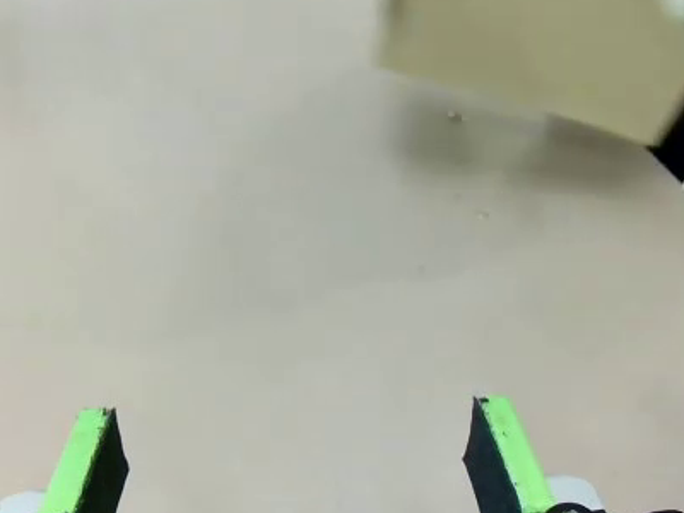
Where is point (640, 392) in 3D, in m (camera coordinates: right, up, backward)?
(0.176, -0.078, -0.331)

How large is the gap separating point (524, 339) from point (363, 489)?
0.128m

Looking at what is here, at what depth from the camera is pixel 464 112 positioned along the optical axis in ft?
1.513

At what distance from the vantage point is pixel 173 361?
358mm

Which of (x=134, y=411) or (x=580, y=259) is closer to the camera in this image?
(x=134, y=411)

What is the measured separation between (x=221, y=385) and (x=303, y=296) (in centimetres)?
7.4

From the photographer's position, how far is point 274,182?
0.431 metres

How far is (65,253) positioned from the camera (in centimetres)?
40.6

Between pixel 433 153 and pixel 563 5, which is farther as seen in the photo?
pixel 433 153

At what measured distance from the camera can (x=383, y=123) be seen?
0.457m

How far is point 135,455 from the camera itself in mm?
325

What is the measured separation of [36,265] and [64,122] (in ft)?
0.492

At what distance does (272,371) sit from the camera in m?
0.352

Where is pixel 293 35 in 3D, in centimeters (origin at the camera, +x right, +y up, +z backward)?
(-4.0, 19.6, -52.6)

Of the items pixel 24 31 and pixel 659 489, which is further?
pixel 24 31

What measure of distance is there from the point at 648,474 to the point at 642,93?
8.36 inches

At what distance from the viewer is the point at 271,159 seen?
0.444 metres

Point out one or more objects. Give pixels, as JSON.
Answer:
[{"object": "carrier", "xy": [544, 35]}]
